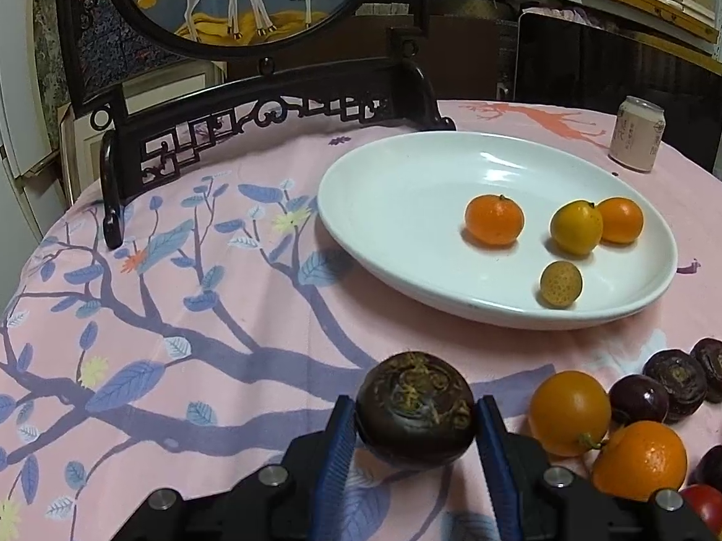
> Check whether the width of the dark round fruit at pixel (412, 402) is under 0.8 in. (yes/no)
No
> The white plate at pixel (391, 201) and the yellow fruit at pixel (576, 223): which one is nearer to the camera?
Closer: the yellow fruit
